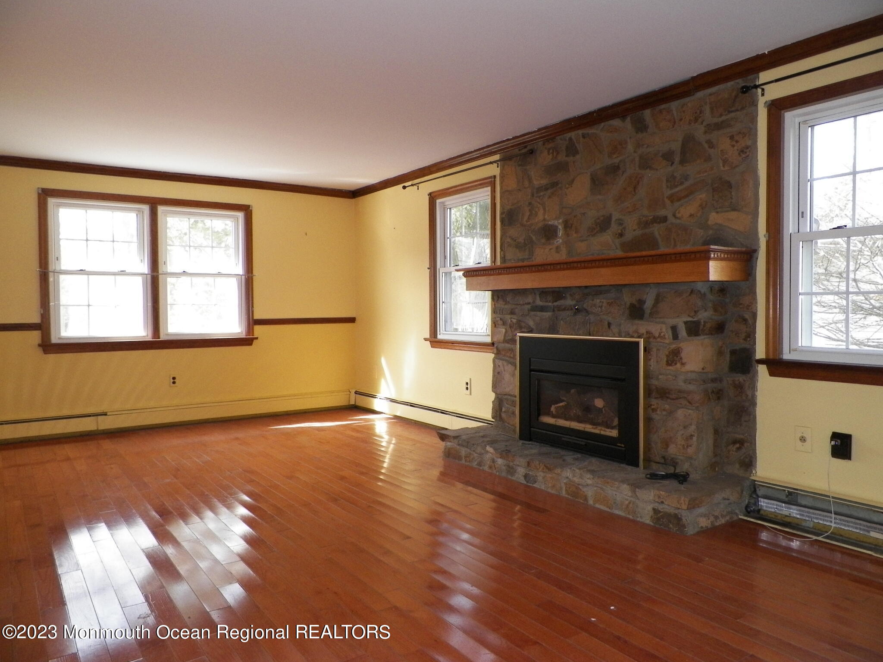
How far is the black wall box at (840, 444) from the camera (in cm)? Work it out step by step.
Endpoints: (841, 432), (841, 459)
Actual size ≈ 12.8 cm
Apparent size = 459 - 432 = 27 px
Focal length ≈ 640 px
Depth = focal length × actual size / apparent size = 640 × 12.8 / 27 = 303.4 cm
